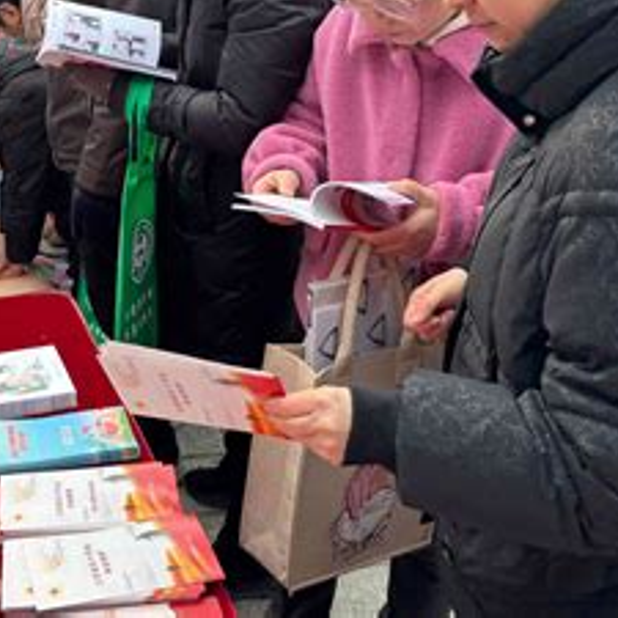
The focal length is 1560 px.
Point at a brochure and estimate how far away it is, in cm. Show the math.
Location: (336, 204)
Edge pixels: (234, 207), (413, 201)
Apparent size = sqrt((413 - 234)**2 + (207 - 201)**2) = 179 px
Physical size ~ 25.6 cm
Distance from the camera = focal length * physical size / apparent size = 1560 * 25.6 / 179 = 223.1 cm
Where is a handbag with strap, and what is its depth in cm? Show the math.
Location: (314, 490)
Edge pixels: (306, 586), (372, 251)
Apparent size = sqrt((372 - 306)**2 + (586 - 251)**2) = 341 px
Physical size ~ 49.7 cm
Distance from the camera = focal length * physical size / apparent size = 1560 * 49.7 / 341 = 227.4 cm
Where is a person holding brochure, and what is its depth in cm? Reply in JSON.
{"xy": [226, 61], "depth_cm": 274.6}
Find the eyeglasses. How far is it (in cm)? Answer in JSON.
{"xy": [380, 1], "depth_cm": 231.4}
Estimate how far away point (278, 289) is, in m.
3.000
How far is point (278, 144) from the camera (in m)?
2.591
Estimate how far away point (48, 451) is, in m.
2.051
